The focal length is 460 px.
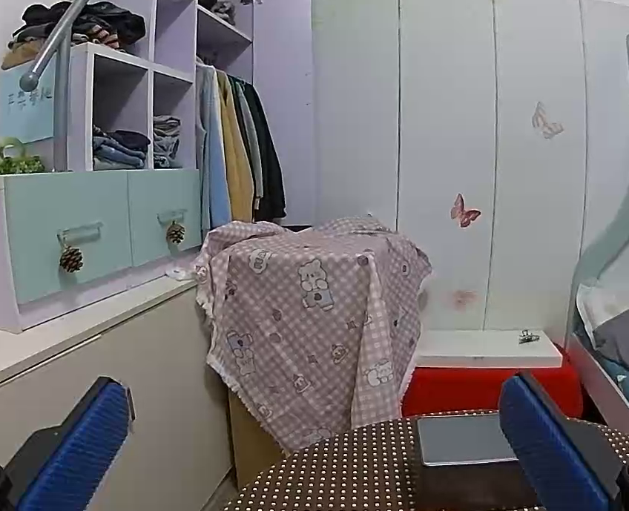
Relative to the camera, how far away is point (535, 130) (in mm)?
1639

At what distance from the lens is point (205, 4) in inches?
56.82

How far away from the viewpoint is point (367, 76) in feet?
5.76

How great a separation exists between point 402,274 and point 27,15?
138.9cm

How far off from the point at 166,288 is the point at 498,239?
4.277ft

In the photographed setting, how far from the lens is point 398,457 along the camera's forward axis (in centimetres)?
50.2

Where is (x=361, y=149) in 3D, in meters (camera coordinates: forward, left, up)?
(1.818, -0.191, 0.430)

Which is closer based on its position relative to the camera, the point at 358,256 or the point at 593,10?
the point at 358,256

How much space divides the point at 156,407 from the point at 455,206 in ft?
4.40

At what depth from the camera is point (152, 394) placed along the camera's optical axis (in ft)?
3.20

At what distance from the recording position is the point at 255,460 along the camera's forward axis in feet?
4.39

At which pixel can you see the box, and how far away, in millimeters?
[468,452], 398 millimeters

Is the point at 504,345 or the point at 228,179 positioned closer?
the point at 228,179

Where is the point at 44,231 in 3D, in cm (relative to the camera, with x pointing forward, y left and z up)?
(77.1, 51.9, 4.6)

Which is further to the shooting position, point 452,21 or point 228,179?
point 452,21

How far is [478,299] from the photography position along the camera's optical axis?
1.81 m

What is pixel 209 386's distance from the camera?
49.22 inches

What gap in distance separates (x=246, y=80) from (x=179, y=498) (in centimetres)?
154.6
